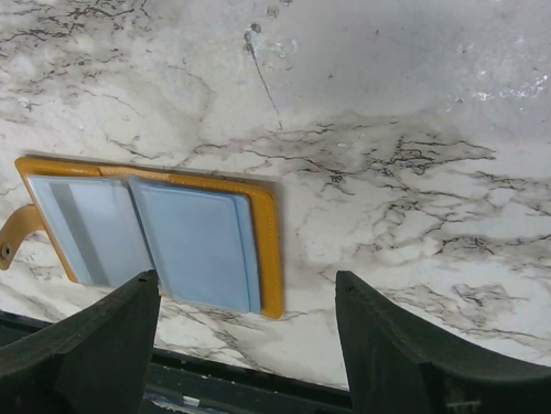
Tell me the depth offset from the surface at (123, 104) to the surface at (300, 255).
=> 3.3 cm
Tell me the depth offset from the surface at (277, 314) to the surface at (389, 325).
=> -18.3 cm
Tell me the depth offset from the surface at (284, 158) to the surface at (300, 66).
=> -2.9 cm
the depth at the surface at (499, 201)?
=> 19.4 cm
